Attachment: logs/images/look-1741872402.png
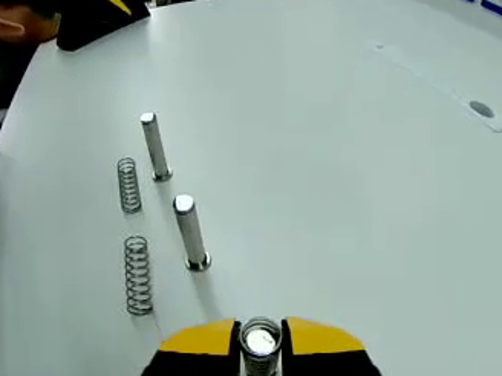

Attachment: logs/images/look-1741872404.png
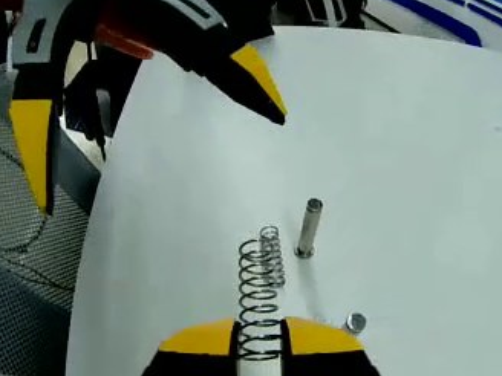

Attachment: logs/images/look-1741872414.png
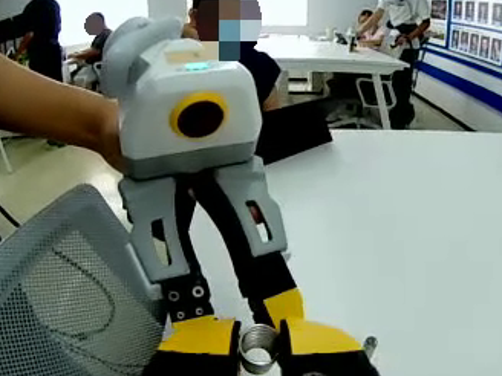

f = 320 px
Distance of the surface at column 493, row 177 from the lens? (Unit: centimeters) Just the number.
56.2

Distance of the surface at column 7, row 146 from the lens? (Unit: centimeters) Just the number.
301.5

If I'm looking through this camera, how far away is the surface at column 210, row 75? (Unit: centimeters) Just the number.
13.9

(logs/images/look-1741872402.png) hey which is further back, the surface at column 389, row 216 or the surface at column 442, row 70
surface at column 442, row 70

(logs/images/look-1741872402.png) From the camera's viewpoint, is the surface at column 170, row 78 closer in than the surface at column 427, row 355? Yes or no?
no

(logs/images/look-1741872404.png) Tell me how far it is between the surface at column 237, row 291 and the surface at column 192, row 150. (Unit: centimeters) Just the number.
18.2

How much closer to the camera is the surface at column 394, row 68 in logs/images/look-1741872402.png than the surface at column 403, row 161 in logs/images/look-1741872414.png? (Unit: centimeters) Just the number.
22.3

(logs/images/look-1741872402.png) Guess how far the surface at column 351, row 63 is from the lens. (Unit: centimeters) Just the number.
42.3

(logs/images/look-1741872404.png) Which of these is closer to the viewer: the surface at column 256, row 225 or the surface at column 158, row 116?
surface at column 256, row 225

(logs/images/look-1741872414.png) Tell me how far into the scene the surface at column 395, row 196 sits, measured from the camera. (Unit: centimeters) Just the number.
52.8

